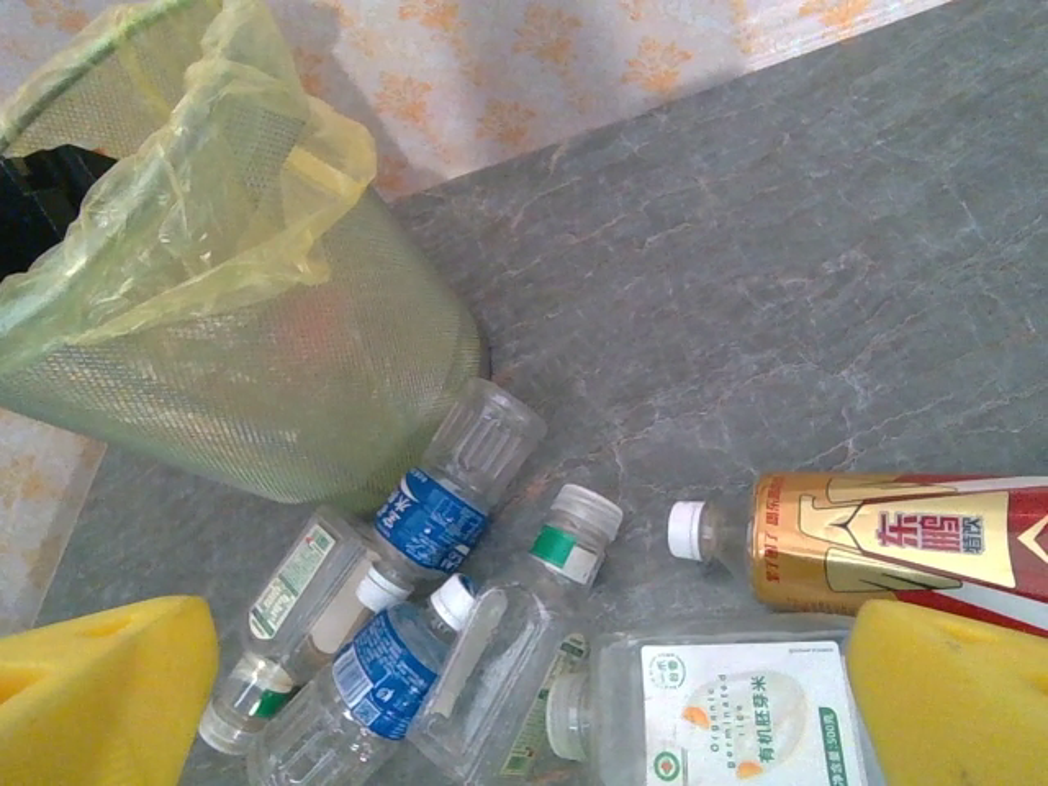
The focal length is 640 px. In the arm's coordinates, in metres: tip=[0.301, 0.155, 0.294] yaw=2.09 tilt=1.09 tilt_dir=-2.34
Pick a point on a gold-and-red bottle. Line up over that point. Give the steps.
Gold-and-red bottle: at (901, 539)
Where the gripper would land: (787, 731)
Error right in the picture ≈ 0.062 m
Error up in the picture ≈ 0.067 m
Picture right, in the arm's axes = (cos(yaw), sin(yaw)) = (cos(2.09), sin(2.09)) = (-0.496, 0.868)
Picture up, in the arm's axes = (-sin(yaw), cos(yaw)) = (-0.868, -0.496)
Move = error right × picture right + error up × picture up = 0.062 × (-0.496, 0.868) + 0.067 × (-0.868, -0.496) = (-0.089, 0.021) m
Goal = tip + move = (0.301, 0.155) + (-0.089, 0.021) = (0.212, 0.176) m
Length of the move = √((-0.089)² + 0.021²) = 0.091 m
Lined up to begin with (within 0.02 m)? 0.091 ≥ 0.02, so no
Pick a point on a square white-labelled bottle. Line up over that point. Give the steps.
Square white-labelled bottle: at (721, 706)
Where the gripper would land: (787, 731)
Error right in the picture ≈ -0.026 m
Error up in the picture ≈ 0.010 m
Picture right, in the arm's axes = (cos(yaw), sin(yaw)) = (cos(2.09), sin(2.09)) = (-0.496, 0.868)
Picture up, in the arm's axes = (-sin(yaw), cos(yaw)) = (-0.868, -0.496)
Move = error right × picture right + error up × picture up = -0.026 × (-0.496, 0.868) + 0.010 × (-0.868, -0.496) = (0.004, -0.028) m
Goal = tip + move = (0.301, 0.155) + (0.004, -0.028) = (0.305, 0.127) m
Length of the move = √(0.004² + (-0.028)²) = 0.028 m
Lined up to begin with (within 0.02 m)? 0.028 ≥ 0.02, so no
